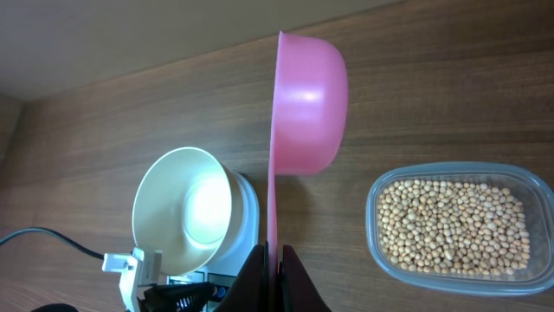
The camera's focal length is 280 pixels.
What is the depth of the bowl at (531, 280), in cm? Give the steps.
Real span: about 12.2 cm
Edges: (460, 162), (460, 293)
Span in pixels = 293 - 162 = 131 px
Depth = focal length * real span / span in pixels = 280 * 12.2 / 131 = 26.1 cm
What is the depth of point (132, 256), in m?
0.329
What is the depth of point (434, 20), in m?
0.410
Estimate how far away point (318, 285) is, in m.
0.368
